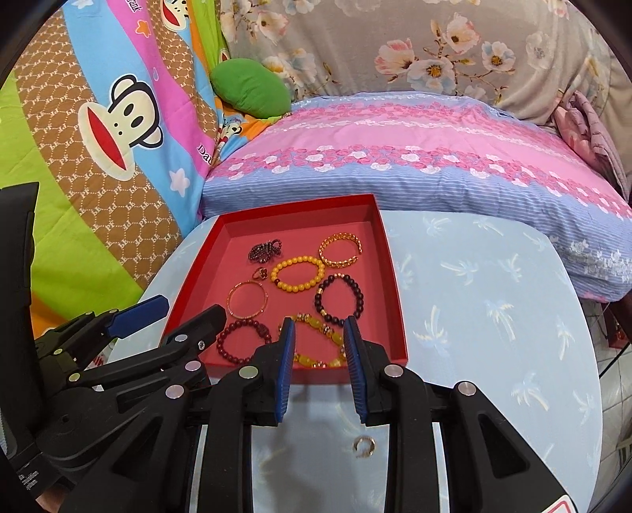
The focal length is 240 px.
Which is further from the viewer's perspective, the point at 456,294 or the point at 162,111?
the point at 162,111

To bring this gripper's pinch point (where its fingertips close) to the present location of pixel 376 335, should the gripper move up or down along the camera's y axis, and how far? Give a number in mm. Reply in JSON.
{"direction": "down", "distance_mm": 33}

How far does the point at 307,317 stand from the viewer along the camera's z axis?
25.5 cm

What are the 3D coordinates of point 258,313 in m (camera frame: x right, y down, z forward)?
(-0.068, 0.056, 0.277)

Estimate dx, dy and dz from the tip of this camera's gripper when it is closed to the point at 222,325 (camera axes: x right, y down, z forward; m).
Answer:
(-0.062, 0.002, 0.018)

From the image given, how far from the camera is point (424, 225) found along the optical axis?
0.332 m

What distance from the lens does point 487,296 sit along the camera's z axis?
0.232 m

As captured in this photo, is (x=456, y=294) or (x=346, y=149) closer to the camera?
(x=456, y=294)

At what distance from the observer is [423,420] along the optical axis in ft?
0.174

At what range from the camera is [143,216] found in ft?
1.127

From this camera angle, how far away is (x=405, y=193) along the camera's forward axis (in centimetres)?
38.1

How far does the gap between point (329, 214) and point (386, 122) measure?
47.0cm

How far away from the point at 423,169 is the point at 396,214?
0.118m

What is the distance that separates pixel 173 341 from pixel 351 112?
33.28 inches

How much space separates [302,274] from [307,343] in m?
0.098

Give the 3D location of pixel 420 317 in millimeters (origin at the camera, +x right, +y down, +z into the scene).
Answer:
(109, 55, 236)

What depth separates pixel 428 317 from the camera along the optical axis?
0.234m

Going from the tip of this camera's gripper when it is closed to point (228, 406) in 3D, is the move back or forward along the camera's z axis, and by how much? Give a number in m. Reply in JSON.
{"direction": "back", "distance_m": 0.069}

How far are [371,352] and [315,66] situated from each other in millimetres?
1170

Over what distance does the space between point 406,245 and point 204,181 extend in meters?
0.449

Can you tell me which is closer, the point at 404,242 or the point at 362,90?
the point at 404,242

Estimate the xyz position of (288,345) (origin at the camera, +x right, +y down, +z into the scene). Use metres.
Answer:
(-0.012, 0.034, 0.101)

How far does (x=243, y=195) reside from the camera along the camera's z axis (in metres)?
0.471

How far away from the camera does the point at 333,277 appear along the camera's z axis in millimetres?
291

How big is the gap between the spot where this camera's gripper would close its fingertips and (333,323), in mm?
123

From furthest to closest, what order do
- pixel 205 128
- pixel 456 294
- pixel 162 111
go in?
pixel 205 128 → pixel 162 111 → pixel 456 294

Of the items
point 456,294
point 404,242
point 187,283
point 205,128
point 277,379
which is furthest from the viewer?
point 205,128
